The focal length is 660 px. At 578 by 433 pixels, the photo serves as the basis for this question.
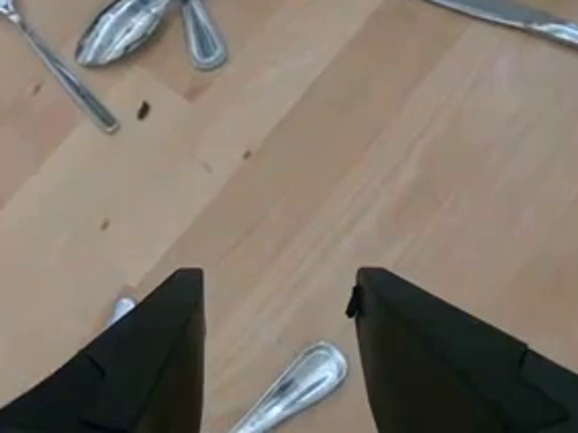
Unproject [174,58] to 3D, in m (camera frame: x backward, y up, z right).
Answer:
(-0.378, 0.092, -0.067)

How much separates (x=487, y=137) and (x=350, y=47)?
8.8 centimetres

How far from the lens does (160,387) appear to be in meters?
0.071

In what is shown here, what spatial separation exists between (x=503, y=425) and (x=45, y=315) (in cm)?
31.0

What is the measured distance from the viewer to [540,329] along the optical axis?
1.029 ft

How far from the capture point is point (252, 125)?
0.360m

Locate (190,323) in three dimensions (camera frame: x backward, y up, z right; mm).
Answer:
(-89, -14, -13)

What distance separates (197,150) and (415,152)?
4.53 inches

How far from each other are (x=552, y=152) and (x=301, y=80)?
0.433 ft

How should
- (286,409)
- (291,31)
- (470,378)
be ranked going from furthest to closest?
(291,31) → (286,409) → (470,378)

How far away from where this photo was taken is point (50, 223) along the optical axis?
353mm

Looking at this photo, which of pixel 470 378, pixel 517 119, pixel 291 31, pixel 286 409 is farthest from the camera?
pixel 291 31

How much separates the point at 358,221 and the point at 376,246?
1.5cm

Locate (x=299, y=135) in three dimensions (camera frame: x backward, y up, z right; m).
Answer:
(-0.355, 0.043, 0.004)

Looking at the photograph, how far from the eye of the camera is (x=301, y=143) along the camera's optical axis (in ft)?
1.160

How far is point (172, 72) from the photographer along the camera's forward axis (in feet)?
1.232

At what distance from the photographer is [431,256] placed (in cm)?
32.8

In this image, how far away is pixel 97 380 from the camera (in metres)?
0.066

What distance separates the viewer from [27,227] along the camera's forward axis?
1.160 feet

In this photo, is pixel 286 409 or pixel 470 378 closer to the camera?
pixel 470 378

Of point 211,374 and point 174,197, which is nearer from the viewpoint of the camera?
point 211,374

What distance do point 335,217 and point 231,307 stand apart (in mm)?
69
